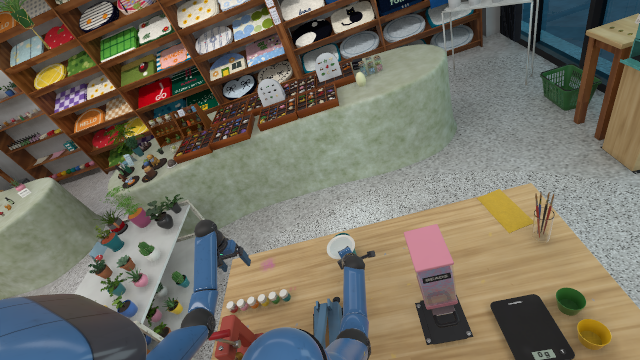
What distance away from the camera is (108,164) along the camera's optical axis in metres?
5.574

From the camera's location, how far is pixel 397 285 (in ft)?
4.442

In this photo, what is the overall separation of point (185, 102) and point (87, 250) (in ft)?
8.285

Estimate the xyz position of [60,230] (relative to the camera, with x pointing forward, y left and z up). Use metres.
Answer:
(3.637, 2.984, -0.581)

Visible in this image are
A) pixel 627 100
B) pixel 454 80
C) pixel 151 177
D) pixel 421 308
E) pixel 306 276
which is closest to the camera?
pixel 421 308

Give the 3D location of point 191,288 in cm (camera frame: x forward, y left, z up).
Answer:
(248.8, 101.1, -85.3)

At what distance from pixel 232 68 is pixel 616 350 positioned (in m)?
4.667

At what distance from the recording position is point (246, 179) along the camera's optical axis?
3.143 metres

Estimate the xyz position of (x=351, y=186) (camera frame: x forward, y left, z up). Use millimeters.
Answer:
(3137, -312, -64)

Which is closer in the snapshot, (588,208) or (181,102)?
(588,208)

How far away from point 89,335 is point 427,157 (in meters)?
3.054

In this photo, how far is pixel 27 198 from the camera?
363.6 centimetres

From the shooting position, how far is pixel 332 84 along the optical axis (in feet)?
9.685

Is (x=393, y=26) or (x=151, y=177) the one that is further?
(x=393, y=26)

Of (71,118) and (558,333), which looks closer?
(558,333)

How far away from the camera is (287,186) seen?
10.629ft

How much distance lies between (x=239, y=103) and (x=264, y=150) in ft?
2.507

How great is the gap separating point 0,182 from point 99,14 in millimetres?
4064

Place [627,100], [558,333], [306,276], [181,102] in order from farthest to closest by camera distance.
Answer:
[181,102] > [627,100] > [306,276] > [558,333]

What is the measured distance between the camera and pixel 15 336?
0.967ft

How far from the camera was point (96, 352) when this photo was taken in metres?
0.304

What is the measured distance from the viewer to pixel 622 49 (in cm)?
208.4

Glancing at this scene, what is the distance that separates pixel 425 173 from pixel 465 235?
157.1cm
